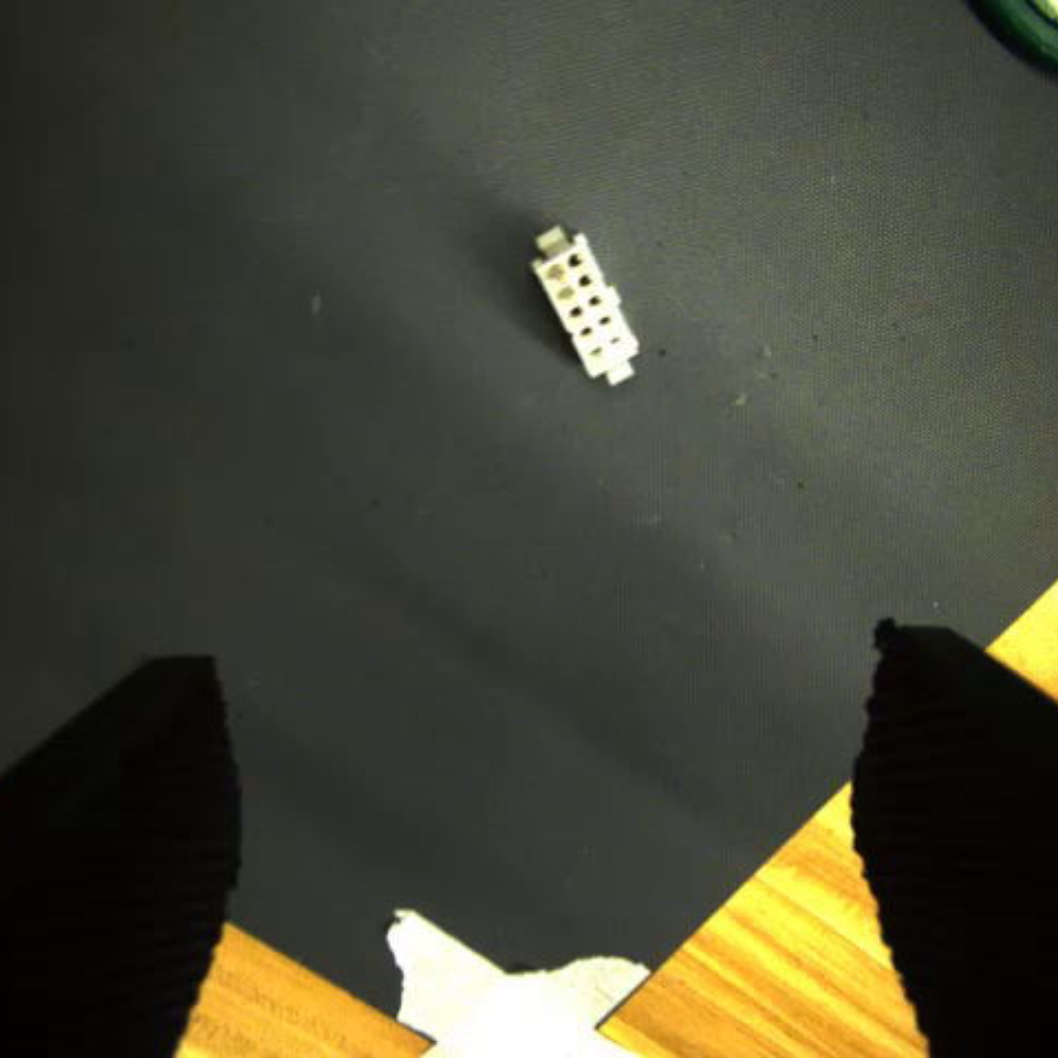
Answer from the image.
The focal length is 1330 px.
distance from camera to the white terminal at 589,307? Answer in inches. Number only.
9
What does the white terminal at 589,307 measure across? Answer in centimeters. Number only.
1
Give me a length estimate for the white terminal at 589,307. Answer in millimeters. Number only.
29
